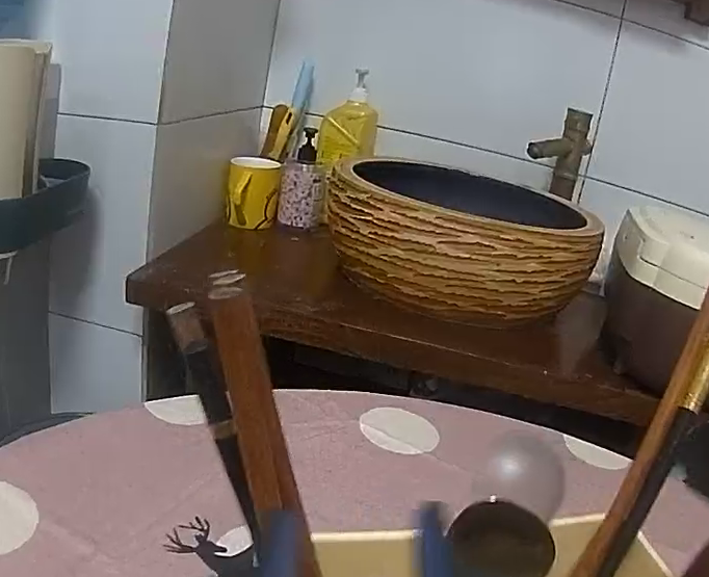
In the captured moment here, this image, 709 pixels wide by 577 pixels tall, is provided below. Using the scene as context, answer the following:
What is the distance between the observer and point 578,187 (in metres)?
1.09

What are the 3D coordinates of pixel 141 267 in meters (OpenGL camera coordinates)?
(-0.279, 0.031, -0.808)

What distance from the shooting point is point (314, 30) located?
1089 millimetres

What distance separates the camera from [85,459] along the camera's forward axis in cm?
42.7

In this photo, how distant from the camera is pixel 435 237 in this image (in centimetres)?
72.4

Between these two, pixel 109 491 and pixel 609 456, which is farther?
pixel 609 456

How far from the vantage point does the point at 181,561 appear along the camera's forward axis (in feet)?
1.17

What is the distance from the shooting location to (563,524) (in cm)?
21.1

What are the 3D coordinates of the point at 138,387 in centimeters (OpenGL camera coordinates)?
(-32.2, -14.2, -90.5)

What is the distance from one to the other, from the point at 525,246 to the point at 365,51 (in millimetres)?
554

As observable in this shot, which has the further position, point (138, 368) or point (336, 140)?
point (336, 140)

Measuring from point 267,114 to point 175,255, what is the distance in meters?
0.41

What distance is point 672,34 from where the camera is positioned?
0.97 m

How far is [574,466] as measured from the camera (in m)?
0.53

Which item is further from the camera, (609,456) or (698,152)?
(698,152)

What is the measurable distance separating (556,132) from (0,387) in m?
0.99

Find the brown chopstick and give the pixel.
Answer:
[281, 495]

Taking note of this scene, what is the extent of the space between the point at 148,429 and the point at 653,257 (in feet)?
1.83
